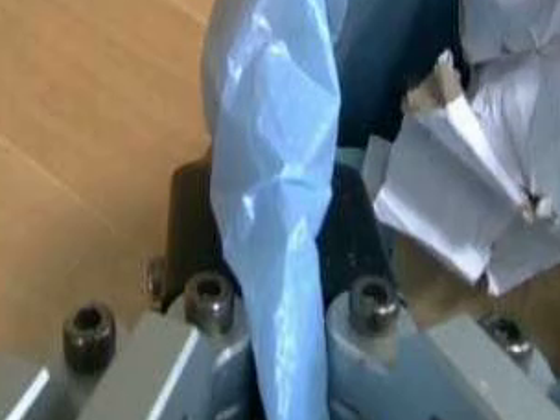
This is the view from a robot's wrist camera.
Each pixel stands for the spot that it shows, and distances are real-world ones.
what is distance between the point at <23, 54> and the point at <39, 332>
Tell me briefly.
157 mm
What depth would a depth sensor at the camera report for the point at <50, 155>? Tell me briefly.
Approximately 412 mm.
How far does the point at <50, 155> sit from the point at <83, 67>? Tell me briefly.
About 58 mm apart.
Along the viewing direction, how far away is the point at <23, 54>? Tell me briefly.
422 mm from the camera.
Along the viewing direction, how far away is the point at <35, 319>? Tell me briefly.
385 mm or so.
